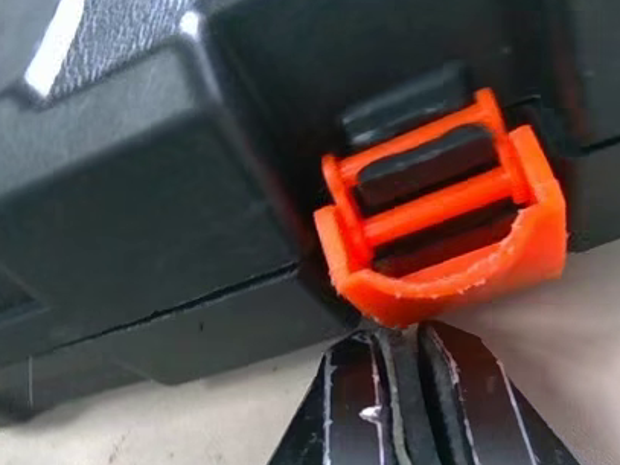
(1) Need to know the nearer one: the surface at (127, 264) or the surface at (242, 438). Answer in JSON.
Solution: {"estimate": "surface at (127, 264)"}
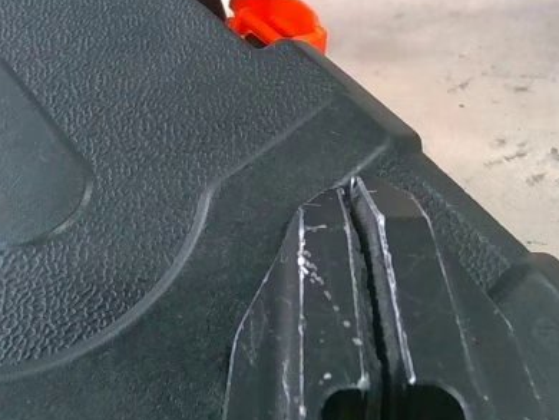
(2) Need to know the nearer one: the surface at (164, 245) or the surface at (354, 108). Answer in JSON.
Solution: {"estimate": "surface at (164, 245)"}
